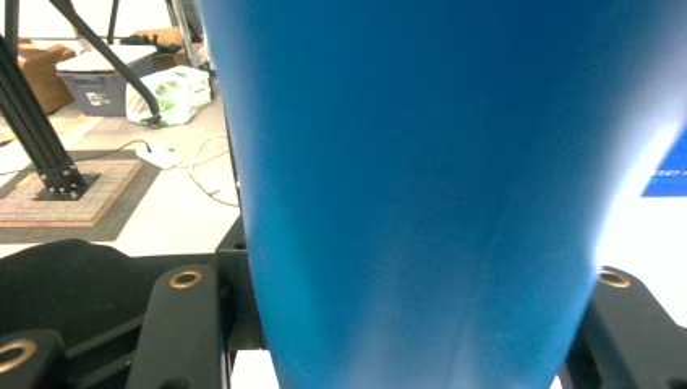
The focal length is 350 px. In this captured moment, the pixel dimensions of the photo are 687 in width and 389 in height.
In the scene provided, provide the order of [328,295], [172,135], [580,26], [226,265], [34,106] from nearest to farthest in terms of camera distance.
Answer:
[580,26] → [328,295] → [226,265] → [34,106] → [172,135]

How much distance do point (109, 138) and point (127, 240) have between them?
4.396 ft

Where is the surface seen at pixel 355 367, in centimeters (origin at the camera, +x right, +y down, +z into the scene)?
(0.2, 3.0, 6.2)

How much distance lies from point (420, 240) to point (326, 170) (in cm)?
1.6

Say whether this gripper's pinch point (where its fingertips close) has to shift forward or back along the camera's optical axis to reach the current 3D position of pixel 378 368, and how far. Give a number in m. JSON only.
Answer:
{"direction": "back", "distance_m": 0.051}

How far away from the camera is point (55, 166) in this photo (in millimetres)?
1790

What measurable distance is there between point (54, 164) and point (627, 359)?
2306 millimetres

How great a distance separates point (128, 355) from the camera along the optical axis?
0.07 meters

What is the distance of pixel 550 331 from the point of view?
0.06m

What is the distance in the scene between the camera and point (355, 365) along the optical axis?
0.202ft

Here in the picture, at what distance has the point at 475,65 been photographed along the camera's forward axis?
1.45 inches

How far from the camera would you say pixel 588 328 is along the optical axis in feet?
0.21

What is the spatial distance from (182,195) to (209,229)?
38.4 centimetres

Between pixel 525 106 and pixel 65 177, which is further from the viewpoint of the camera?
pixel 65 177

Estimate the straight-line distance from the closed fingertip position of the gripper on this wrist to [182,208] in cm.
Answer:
184.4

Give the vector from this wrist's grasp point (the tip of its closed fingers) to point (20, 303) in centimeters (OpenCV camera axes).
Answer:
(-29.9, 8.9, 20.2)

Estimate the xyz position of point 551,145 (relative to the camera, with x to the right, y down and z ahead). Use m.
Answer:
(0.025, -0.006, 0.041)

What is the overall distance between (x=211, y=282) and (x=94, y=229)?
6.545 feet

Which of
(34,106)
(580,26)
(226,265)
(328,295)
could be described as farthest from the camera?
(34,106)

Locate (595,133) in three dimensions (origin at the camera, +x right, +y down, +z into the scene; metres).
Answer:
(0.030, -0.007, 0.041)

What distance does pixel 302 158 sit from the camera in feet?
0.15

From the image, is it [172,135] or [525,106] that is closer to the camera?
[525,106]

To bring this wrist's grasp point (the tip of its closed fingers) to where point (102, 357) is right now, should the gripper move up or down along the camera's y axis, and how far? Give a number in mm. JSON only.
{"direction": "down", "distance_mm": 23}

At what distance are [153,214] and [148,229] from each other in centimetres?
11.5

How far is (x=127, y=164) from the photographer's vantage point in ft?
6.92

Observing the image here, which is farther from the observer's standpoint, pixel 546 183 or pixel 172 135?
pixel 172 135

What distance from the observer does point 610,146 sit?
4.2 cm
